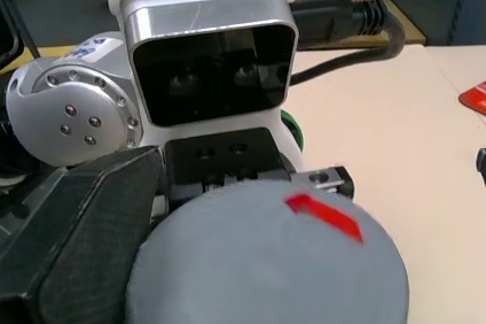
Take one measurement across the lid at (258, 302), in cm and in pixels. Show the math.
Actual span ≈ 4.5 cm
Endpoints: (127, 302), (407, 302)
Span in pixels = 407 - 127 = 280 px
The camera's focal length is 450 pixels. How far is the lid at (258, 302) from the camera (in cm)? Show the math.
Depth = focal length * actual span / span in pixels = 450 * 4.5 / 280 = 7.2 cm
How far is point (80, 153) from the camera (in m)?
0.22
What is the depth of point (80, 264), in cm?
6.2
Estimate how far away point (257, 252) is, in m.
0.08
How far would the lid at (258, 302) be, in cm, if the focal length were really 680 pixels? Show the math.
Depth = focal length * actual span / span in pixels = 680 * 4.5 / 280 = 10.9 cm
